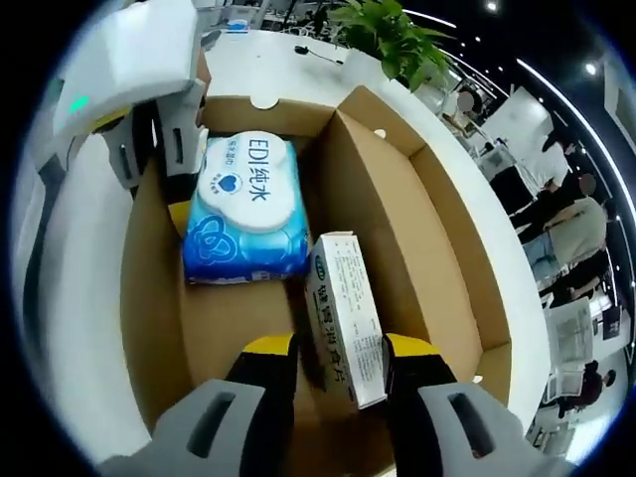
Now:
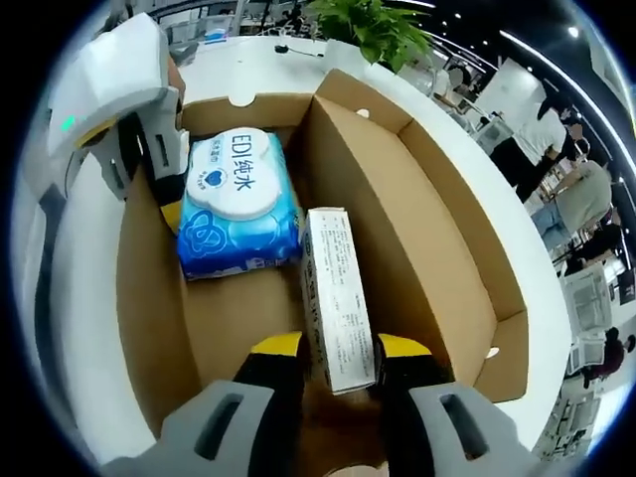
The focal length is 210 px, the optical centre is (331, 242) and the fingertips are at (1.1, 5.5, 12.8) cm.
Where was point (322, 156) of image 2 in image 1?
[336, 173]
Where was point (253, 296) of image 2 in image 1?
[256, 307]
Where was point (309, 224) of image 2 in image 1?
[322, 247]
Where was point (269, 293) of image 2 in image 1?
[272, 305]
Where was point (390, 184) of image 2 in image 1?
[401, 213]
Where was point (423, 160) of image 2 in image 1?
[431, 187]
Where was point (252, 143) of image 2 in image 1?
[270, 150]
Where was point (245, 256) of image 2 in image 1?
[253, 269]
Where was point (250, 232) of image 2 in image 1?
[262, 246]
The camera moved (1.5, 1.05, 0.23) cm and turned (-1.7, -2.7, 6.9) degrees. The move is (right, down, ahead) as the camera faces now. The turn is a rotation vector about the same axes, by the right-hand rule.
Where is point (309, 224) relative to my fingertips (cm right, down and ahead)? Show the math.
Match in image 1: (322, 247)
Lens distortion: small
With the camera's turn undone = (322, 247) rotated by (1.7, 2.7, -6.9) degrees = (332, 241)
Disparity in x = 332 - 309 = 23 px
Pixels from centre = 332 - 331 = 1 px
Depth = (focal length * move right - pixels from centre * move ahead) / disparity = (210 * 1.5 - 1 * 0.23) / 23 = (315 - 0.23) / 23 = 314.77 / 23 = 13.7 cm
Right of the camera = (x - centre x) * depth / focal length = (309 - 331) * 13.7 / 210 = -1.4 cm
Down from the camera = (y - centre y) * depth / focal length = (224 - 242) * 13.7 / 210 = -1.2 cm
From the fingertips = (right, down, depth) - fingertips = (-1.4, -1.2, 13.7) - (1.1, 5.5, 12.8) = (-2.5, -6.7, 0.9) cm
Between the fingers? no
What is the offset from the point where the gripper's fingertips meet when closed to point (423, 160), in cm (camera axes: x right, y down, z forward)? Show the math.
Match in image 1: (431, 187)
Lens distortion: too large to triangulate
Depth by eye ≈ 24.7 cm
Right of the camera ≈ 12.3 cm
Down from the camera ≈ -11.0 cm
From the fingertips = (right, down, depth) - fingertips = (12.3, -11.0, 24.7) - (1.1, 5.5, 12.8) = (11.2, -16.5, 11.9) cm
Between the fingers? no
